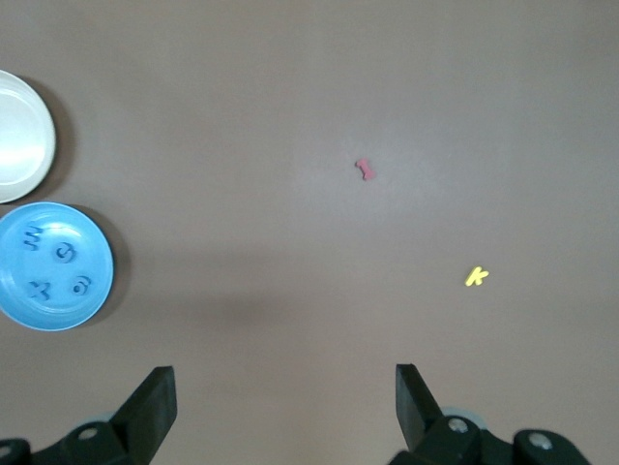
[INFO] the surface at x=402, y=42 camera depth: 54.5 cm
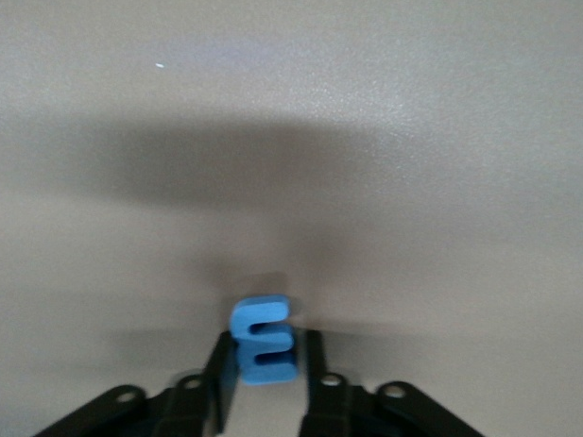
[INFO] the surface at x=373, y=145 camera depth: 13.4 cm
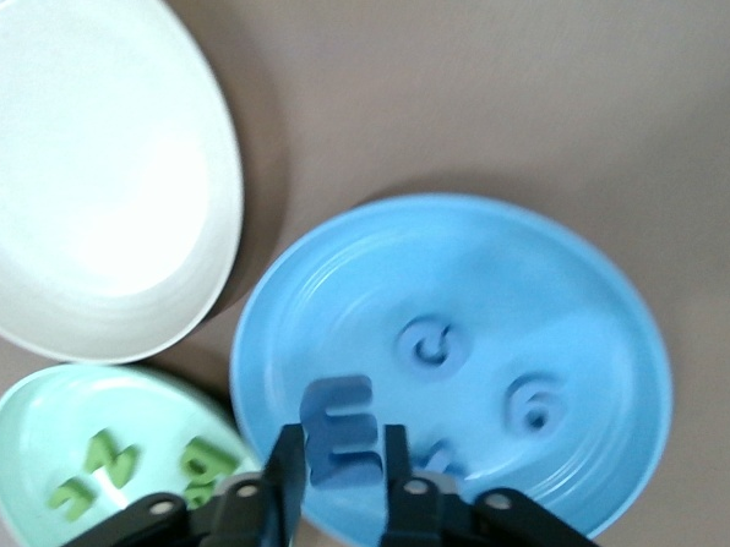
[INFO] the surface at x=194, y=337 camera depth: 26.6 cm
